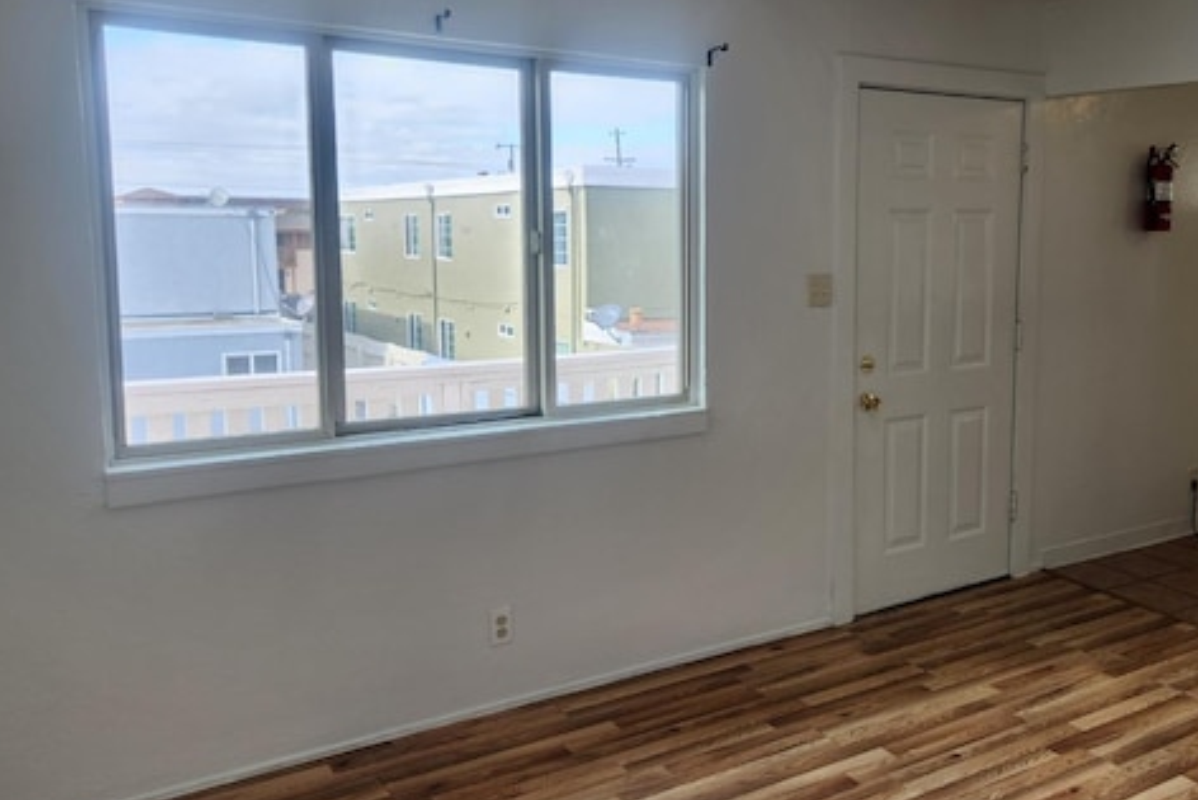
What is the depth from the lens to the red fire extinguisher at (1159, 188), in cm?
467.6
